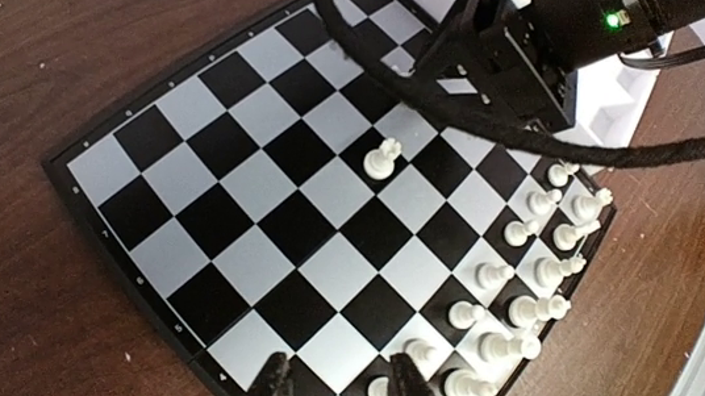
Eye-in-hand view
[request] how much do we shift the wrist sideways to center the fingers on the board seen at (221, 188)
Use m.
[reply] 0.066 to the left
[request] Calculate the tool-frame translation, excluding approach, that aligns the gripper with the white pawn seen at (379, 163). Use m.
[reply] 0.022 to the right, then 0.029 down
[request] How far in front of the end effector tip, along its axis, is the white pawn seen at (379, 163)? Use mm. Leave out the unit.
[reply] 164
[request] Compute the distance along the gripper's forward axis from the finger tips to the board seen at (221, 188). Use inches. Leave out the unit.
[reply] 5.6
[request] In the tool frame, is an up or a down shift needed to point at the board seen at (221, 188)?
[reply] down
